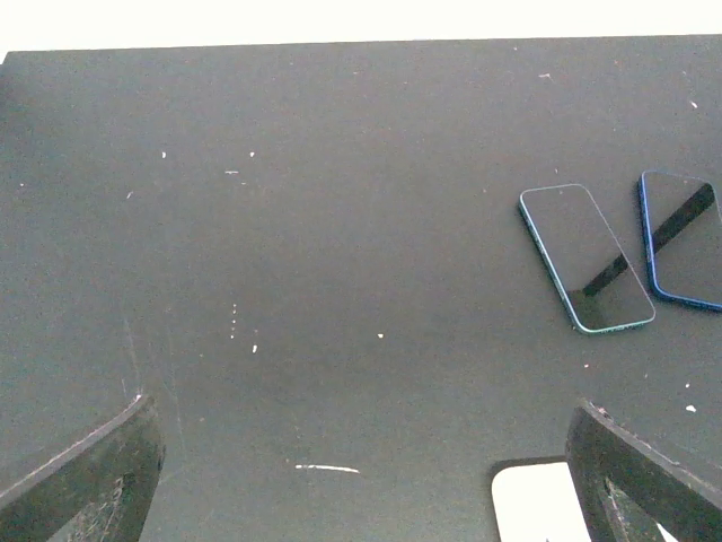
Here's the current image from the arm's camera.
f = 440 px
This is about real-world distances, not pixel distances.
pixel (x=131, y=429) distance from pixel (x=23, y=34): 24.6 in
Euclidean distance pixel (x=637, y=188) to pixel (x=373, y=24): 14.2 in
closer one (pixel (x=571, y=402), pixel (x=403, y=243)): pixel (x=571, y=402)
Euclidean distance pixel (x=5, y=151) to pixel (x=571, y=402): 21.9 in
depth excess of pixel (x=637, y=188) over pixel (x=131, y=429): 14.1 in
pixel (x=23, y=34) depth: 19.9 in
